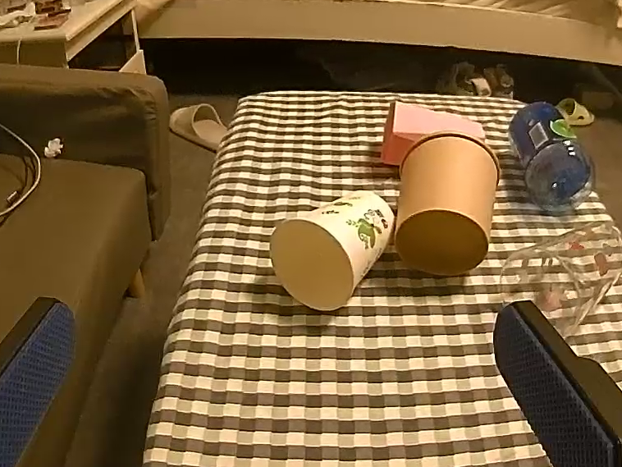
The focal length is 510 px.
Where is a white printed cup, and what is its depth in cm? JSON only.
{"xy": [323, 250], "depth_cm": 32.9}
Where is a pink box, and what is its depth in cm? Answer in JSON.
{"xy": [409, 125], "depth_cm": 46.5}
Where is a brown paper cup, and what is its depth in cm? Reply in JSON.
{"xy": [450, 172], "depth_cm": 36.8}
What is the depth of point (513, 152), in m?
0.52
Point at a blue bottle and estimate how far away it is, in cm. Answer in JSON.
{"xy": [555, 165], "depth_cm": 41.7}
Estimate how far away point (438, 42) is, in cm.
147.1
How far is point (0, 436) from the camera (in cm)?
7.0
